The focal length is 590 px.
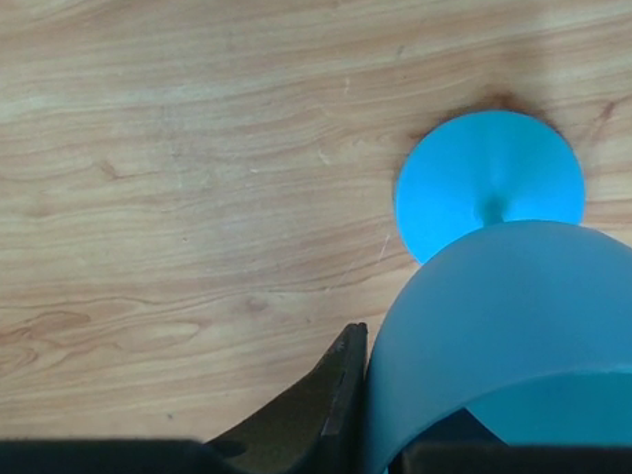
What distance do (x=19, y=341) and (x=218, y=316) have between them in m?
0.099

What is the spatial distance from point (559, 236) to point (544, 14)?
0.396ft

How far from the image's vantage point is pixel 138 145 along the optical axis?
0.248 m

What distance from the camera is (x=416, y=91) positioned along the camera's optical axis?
22.1 centimetres

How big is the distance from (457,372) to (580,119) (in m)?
0.167

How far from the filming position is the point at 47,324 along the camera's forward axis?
296mm

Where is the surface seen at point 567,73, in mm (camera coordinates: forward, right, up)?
(210, 93, 61)

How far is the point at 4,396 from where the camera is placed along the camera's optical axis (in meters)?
0.321

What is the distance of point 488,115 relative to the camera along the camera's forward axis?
217 millimetres

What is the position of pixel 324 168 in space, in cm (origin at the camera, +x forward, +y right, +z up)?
(24.1, 0.4, 2.7)

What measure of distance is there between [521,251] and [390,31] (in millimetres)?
128

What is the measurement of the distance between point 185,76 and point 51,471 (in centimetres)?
21.3

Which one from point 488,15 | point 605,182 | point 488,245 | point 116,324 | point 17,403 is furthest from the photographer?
point 17,403

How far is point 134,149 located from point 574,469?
239 mm

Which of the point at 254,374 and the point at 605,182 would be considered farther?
the point at 254,374

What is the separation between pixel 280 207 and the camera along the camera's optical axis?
0.251 metres

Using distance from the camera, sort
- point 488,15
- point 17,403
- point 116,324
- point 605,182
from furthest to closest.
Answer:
point 17,403 > point 116,324 > point 605,182 > point 488,15

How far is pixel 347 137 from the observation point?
0.765 ft

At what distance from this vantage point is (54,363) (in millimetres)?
306

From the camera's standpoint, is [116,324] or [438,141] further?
[116,324]

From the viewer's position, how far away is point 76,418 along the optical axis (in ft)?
1.056

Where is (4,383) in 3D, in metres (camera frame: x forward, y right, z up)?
(0.317, -0.153, -0.074)
